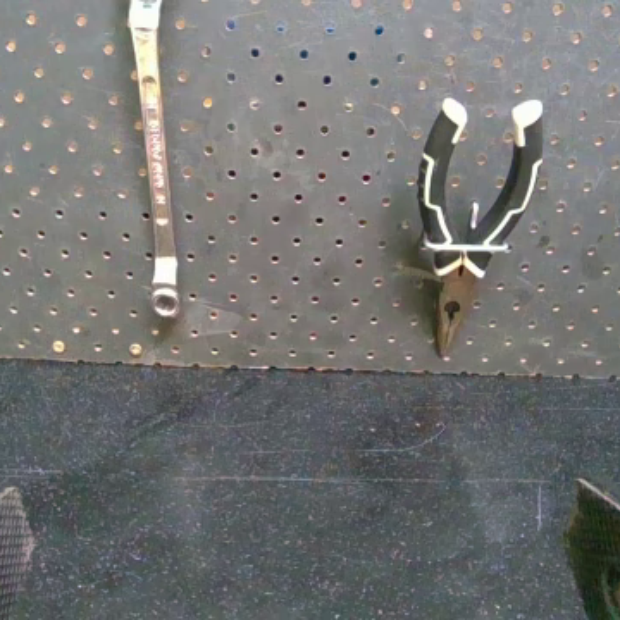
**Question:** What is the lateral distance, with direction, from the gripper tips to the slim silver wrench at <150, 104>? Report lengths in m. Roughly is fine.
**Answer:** 0.09 m left

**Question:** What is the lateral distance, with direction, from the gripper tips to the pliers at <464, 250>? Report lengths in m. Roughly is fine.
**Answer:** 0.08 m right

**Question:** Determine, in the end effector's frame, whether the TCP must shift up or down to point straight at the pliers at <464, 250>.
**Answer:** down

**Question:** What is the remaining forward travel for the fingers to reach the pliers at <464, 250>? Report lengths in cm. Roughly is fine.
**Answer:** 22 cm

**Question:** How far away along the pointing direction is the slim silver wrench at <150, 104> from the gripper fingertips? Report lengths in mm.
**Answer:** 240 mm

